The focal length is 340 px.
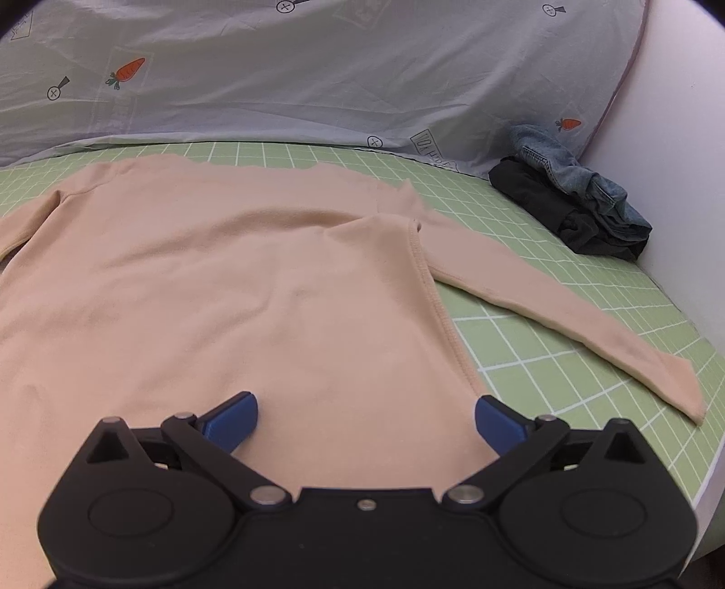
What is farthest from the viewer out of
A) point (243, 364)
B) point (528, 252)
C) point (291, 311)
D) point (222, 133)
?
point (222, 133)

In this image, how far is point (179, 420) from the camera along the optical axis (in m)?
0.081

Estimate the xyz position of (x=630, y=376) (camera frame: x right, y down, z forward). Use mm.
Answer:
(249, 61, 247)

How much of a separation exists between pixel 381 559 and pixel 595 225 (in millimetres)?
558

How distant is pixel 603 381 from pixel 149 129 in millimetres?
685

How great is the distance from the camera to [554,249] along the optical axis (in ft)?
1.372

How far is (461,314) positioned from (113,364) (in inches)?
9.29

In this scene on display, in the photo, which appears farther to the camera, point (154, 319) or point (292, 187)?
point (292, 187)

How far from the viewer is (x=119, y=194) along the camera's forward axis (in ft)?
0.840

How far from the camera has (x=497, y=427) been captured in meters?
0.109

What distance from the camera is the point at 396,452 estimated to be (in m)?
0.153

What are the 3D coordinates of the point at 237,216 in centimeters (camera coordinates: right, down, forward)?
(-10.9, -8.0, 25.5)

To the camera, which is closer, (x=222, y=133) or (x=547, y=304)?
(x=547, y=304)

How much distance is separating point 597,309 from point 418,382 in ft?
0.882

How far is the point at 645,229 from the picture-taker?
0.480 meters

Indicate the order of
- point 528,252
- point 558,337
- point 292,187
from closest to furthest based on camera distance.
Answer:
point 558,337
point 292,187
point 528,252

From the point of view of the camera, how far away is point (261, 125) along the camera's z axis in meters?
0.472

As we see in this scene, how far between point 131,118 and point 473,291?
1.860 feet

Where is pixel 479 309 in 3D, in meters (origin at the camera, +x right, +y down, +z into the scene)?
(0.088, -0.003, 0.262)

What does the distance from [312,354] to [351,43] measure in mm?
523

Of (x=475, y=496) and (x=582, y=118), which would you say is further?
(x=582, y=118)

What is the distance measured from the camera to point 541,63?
1.455 ft

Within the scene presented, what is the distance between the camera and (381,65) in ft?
1.500
